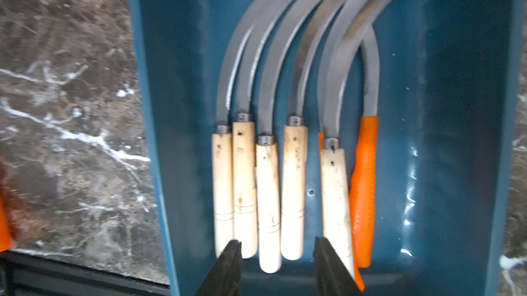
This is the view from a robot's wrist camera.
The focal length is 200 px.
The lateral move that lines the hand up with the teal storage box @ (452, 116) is 14 cm to the right.
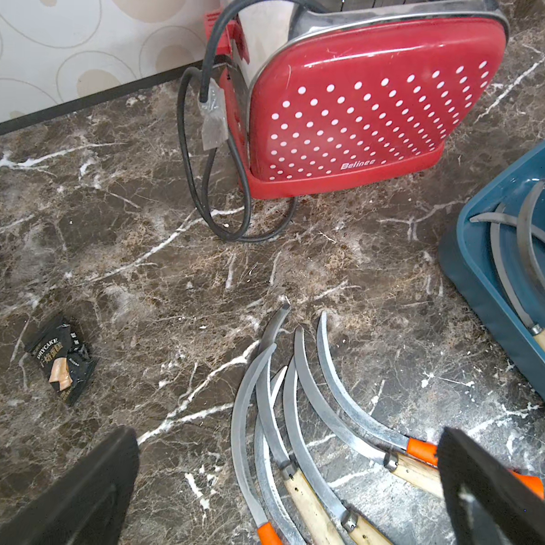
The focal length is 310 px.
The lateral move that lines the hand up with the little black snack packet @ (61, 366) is 23 cm to the left.
